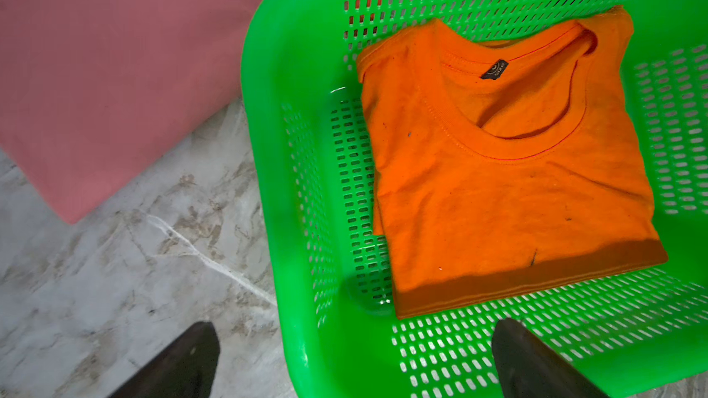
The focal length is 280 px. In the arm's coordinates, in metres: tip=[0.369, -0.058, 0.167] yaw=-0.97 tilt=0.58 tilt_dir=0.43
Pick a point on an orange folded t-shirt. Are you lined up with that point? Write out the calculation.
Orange folded t-shirt: pixel (504, 177)
Spot straight below the gripper: (340, 256)
Error right in the picture ≈ 0.135 m
Error up in the picture ≈ 0.060 m
Picture right, in the arm's axes = (cos(yaw), sin(yaw)) = (cos(-0.97), sin(-0.97)) = (0.565, -0.825)
Picture up, in the arm's axes = (-sin(yaw), cos(yaw)) = (0.825, 0.565)
Move = error right × picture right + error up × picture up = 0.135 × (0.565, -0.825) + 0.060 × (0.825, 0.565) = (0.126, -0.077) m
Goal = tip + move = (0.369, -0.058) + (0.126, -0.077) = (0.495, -0.135) m
Length of the move = √(0.126² + (-0.077)²) = 0.148 m
Lined up (within 0.02 m)? 0.148 ≥ 0.02, so no
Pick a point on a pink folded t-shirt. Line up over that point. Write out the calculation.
Pink folded t-shirt: pixel (93, 47)
Spot straight below the gripper: (340, 256)
Error right in the picture ≈ -0.205 m
Error up in the picture ≈ 0.162 m
Picture right, in the arm's axes = (cos(yaw), sin(yaw)) = (cos(-0.97), sin(-0.97)) = (0.565, -0.825)
Picture up, in the arm's axes = (-sin(yaw), cos(yaw)) = (0.825, 0.565)
Move = error right × picture right + error up × picture up = -0.205 × (0.565, -0.825) + 0.162 × (0.825, 0.565) = (0.018, 0.261) m
Goal = tip + move = (0.369, -0.058) + (0.018, 0.261) = (0.387, 0.203) m
Length of the move = √(0.018² + 0.261²) = 0.262 m
Already lined up (within 0.02 m)? 0.262 ≥ 0.02, so no
